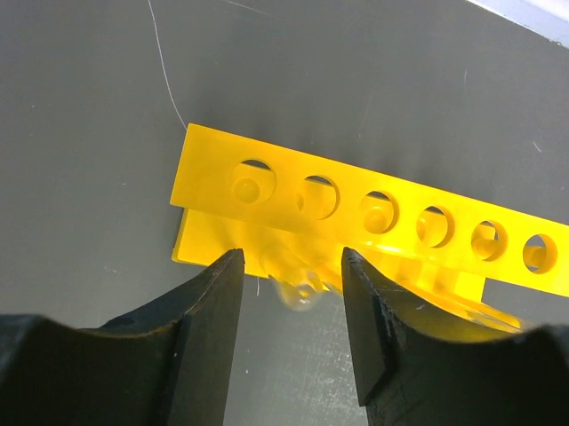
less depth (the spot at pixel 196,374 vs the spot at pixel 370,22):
the spot at pixel 196,374
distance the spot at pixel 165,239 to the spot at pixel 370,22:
23 centimeters
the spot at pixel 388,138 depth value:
27 centimeters
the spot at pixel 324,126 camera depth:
26 centimeters
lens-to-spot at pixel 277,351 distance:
25 centimeters
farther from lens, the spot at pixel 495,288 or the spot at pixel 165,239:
the spot at pixel 495,288
